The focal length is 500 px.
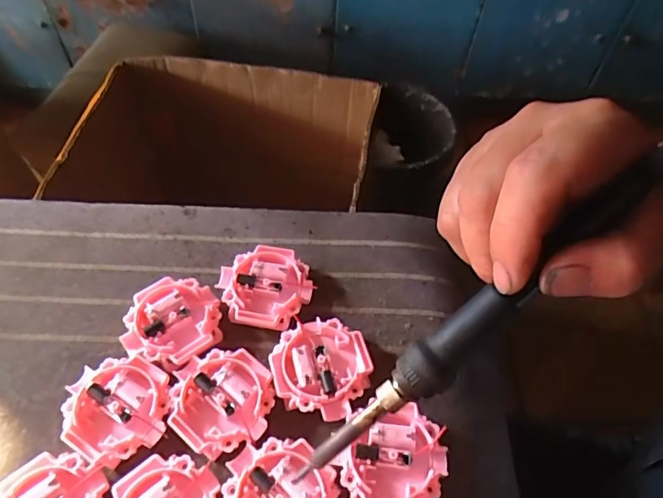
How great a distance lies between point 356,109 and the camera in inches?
30.15

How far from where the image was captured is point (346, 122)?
792 mm

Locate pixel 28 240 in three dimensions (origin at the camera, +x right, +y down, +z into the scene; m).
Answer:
(-0.200, -0.006, 0.326)

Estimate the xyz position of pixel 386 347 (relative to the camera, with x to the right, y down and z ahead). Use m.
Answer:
(0.032, 0.056, 0.288)

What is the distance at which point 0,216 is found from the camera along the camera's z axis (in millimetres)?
337

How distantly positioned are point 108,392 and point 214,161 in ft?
2.127

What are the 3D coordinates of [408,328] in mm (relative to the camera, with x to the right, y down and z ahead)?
(45, 47, 295)

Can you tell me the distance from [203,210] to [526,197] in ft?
0.758

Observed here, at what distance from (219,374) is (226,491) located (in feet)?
0.185

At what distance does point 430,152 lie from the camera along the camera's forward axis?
1151 millimetres

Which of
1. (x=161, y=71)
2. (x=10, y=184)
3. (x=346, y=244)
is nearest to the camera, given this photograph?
(x=346, y=244)

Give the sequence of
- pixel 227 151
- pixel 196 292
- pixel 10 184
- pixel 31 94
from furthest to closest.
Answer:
1. pixel 31 94
2. pixel 10 184
3. pixel 227 151
4. pixel 196 292

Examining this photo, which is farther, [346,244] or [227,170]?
[227,170]

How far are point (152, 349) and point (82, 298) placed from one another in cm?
6.9

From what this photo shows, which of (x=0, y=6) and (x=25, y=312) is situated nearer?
(x=25, y=312)

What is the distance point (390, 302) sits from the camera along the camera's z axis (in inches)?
11.98

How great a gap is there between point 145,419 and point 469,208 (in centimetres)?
18.7

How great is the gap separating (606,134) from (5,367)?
1.036ft

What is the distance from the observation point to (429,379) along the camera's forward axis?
199mm

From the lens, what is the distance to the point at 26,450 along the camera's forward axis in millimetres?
252

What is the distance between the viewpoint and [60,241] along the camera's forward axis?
1.073 feet

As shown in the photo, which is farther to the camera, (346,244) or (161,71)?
(161,71)

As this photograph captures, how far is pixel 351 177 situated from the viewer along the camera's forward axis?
897 millimetres
